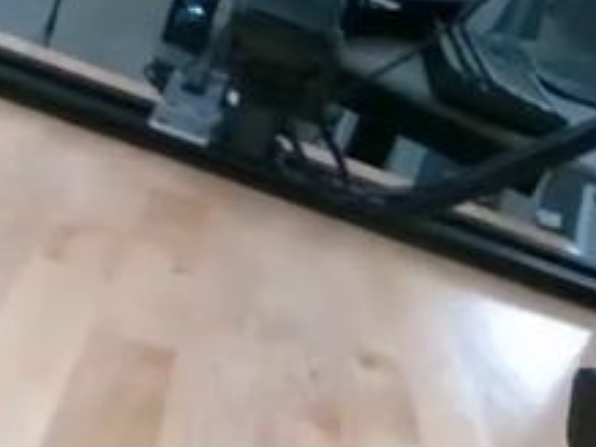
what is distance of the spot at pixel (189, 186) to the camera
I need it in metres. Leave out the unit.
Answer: 0.686
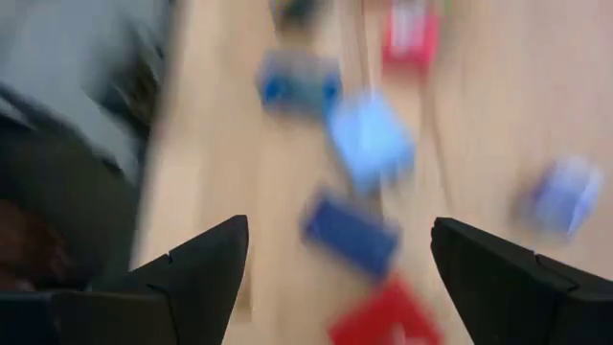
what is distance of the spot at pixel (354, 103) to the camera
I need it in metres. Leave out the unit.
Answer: 0.243
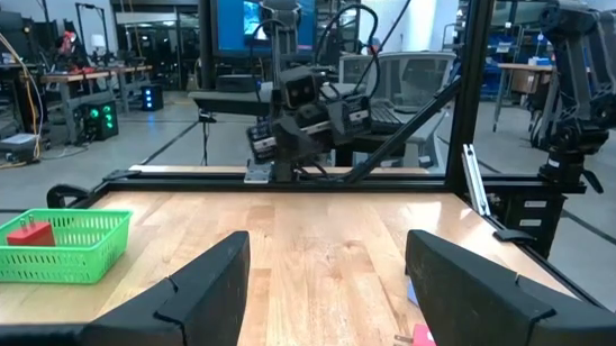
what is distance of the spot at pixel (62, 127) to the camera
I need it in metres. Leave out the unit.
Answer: 4.289
